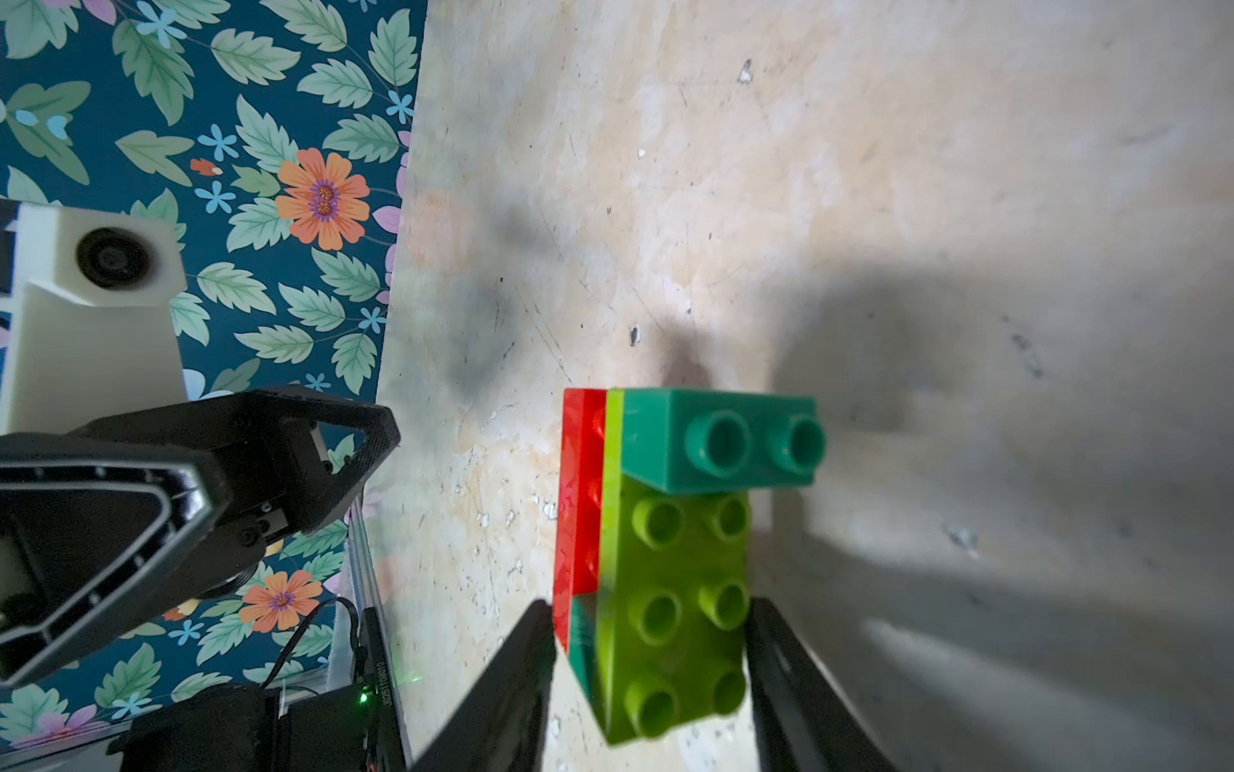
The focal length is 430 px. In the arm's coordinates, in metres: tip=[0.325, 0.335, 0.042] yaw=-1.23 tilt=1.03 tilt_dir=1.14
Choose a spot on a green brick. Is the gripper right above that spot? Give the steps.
Green brick: at (675, 593)
Where the gripper would land: (725, 595)
Gap right in the image ≈ 0.020 m (measured in the arm's xy plane; from this camera angle, the point appears left of the landing spot)
Gap up in the image ≈ 0.011 m
Image right, in the arm's axes = (cos(yaw), sin(yaw)) = (cos(-1.23), sin(-1.23)) = (0.334, -0.942)
Image up, in the arm's axes = (-sin(yaw), cos(yaw)) = (0.942, 0.334)
Move = gap right × image right + gap up × image up = 0.020 × (0.334, -0.942) + 0.011 × (0.942, 0.334) = (0.017, -0.015) m
New position = tip + move = (0.325, 0.335) + (0.017, -0.015) = (0.342, 0.320) m
Distance to move = √(0.017² + (-0.015)²) = 0.023 m
Lined up (within 0.02 m)? 0.023 ≥ 0.02, so no
